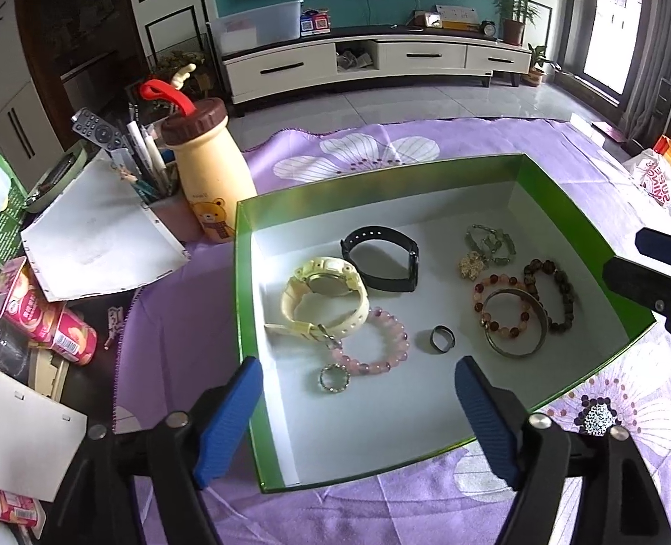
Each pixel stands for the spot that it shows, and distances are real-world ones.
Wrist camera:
Prompt: Calculate the distance from the spot at pixel (388,414) to the spot at pixel (226,520).
Response: My estimate is 14.3 centimeters.

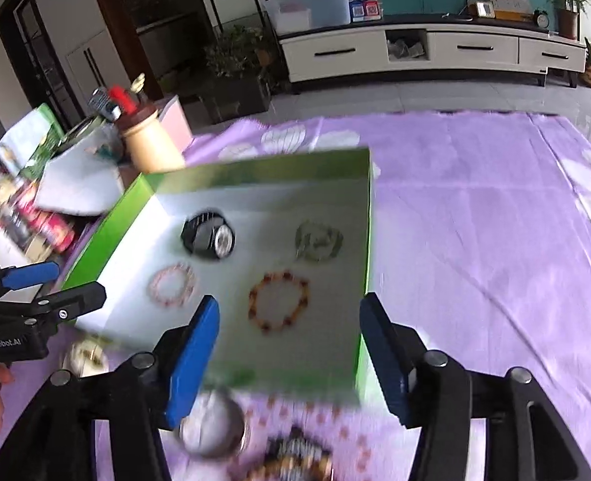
Prompt: Calculate the distance from the spot at pixel (274,59) to the spot at pixel (101,133).
Response: My estimate is 157.2 centimeters.

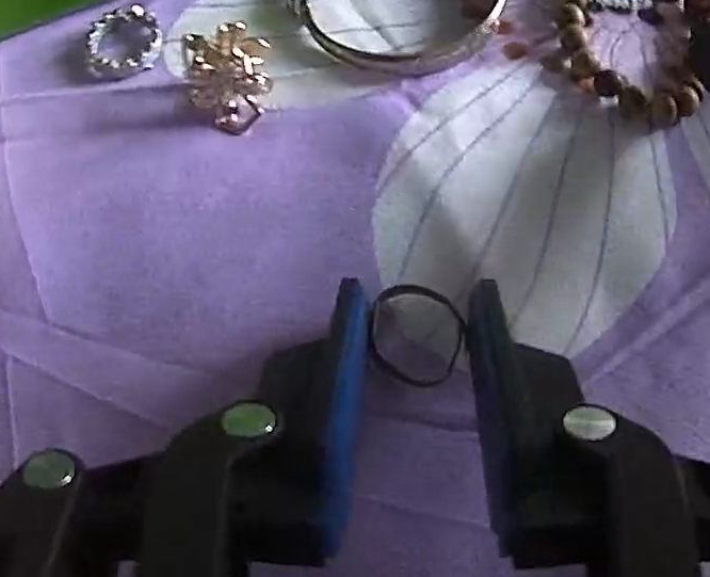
Prompt: Calculate the distance from the spot at pixel (503,495) to the spot at pixel (286,432).
Response: My estimate is 2.9 centimeters.

